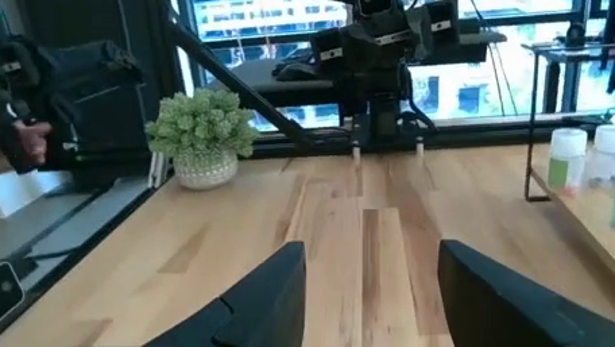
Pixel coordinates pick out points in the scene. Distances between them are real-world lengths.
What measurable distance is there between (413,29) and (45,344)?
0.510 m

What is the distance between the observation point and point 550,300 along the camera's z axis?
0.226 ft

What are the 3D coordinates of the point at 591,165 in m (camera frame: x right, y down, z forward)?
(0.297, -0.009, 0.436)

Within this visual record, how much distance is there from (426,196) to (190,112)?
1.122ft

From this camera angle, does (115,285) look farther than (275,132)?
No

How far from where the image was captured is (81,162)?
83.5cm

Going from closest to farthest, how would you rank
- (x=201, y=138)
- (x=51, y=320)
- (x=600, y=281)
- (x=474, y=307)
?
(x=474, y=307)
(x=600, y=281)
(x=51, y=320)
(x=201, y=138)

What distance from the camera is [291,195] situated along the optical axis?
616 millimetres

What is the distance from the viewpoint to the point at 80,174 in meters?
0.812

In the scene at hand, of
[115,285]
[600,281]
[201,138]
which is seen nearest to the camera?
[600,281]

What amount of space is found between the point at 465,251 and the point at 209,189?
1.974ft

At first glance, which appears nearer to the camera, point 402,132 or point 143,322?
point 143,322

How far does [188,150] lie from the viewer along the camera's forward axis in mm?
614

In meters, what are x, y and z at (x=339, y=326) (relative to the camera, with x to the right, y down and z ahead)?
(0.027, 0.125, 0.354)

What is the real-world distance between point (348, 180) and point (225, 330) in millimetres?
591

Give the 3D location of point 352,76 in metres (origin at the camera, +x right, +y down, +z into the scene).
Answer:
(0.060, -0.127, 0.573)

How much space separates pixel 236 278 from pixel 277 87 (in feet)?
2.474

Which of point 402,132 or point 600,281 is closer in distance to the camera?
point 600,281

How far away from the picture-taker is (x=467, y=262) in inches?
3.43

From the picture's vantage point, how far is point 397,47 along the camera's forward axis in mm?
527

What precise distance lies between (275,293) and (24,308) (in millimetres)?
444

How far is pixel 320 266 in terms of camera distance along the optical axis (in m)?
0.441

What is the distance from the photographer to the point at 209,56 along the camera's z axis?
74.7 centimetres
